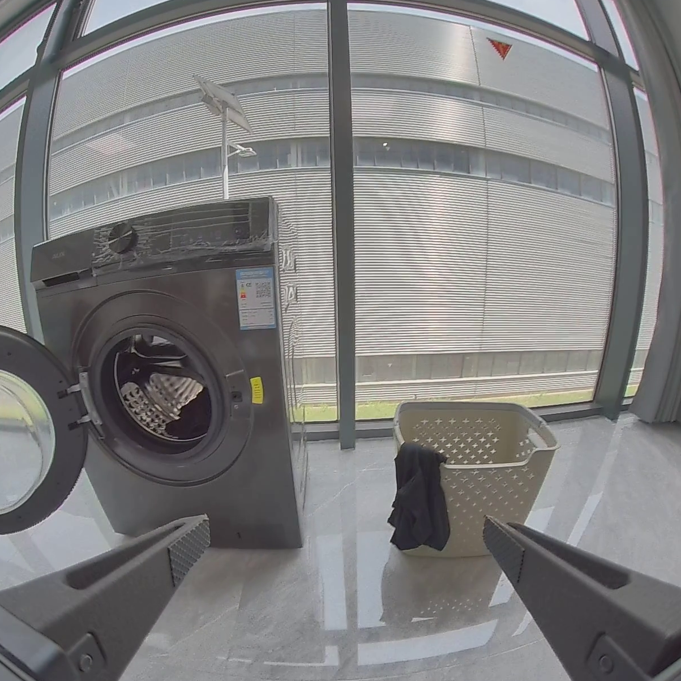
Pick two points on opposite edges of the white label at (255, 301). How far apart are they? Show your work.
Real size ≈ 11.0 cm
Endpoints: (254, 267), (257, 328)
Size in the image = √((257 - 254)² + (328 - 267)²) = 61 px
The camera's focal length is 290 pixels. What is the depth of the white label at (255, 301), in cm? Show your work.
Depth = focal length × real size / size in the image = 290 × 11.0 / 61 = 52.3 cm
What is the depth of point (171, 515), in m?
0.667
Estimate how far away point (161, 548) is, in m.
0.069
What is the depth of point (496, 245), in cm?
109.6
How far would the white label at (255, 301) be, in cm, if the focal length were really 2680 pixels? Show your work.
Depth = focal length × real size / size in the image = 2680 × 11.0 / 61 = 483.3 cm
